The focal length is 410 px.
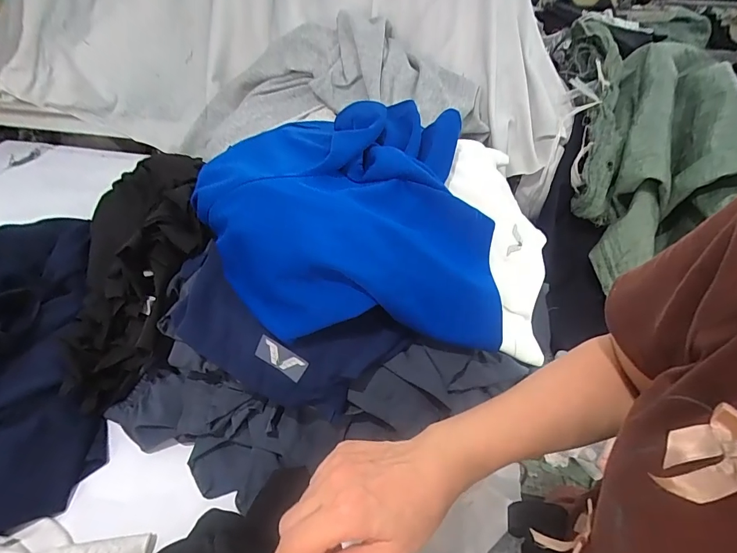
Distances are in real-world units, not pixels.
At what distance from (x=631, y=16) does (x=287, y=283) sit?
2146mm

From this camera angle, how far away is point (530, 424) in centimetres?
30.6

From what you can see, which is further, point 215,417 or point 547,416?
point 215,417

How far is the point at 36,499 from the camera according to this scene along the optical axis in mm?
445

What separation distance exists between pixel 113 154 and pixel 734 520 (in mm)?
1271

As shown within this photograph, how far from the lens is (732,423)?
163 mm

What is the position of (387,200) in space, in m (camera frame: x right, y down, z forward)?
(0.022, -0.084, 0.452)

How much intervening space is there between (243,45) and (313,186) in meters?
0.709

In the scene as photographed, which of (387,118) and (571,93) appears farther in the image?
(571,93)

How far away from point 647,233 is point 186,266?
814 millimetres

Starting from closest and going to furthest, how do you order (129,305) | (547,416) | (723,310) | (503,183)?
(723,310) → (547,416) → (129,305) → (503,183)

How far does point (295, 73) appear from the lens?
0.797 meters

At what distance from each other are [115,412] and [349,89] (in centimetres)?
64.8

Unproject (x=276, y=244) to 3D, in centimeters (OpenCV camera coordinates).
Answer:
(-8.9, -3.1, 39.9)

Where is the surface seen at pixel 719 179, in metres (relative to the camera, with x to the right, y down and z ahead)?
(0.647, -0.179, 0.753)

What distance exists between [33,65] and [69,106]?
12.4 cm

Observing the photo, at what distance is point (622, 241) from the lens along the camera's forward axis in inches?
31.21

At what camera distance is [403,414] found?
1.416 ft

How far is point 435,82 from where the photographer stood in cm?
77.9

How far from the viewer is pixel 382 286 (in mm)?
394

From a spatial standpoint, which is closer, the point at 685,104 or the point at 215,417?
the point at 215,417

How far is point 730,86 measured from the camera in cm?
84.4

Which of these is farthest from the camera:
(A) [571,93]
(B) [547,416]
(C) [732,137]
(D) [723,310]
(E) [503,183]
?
(A) [571,93]
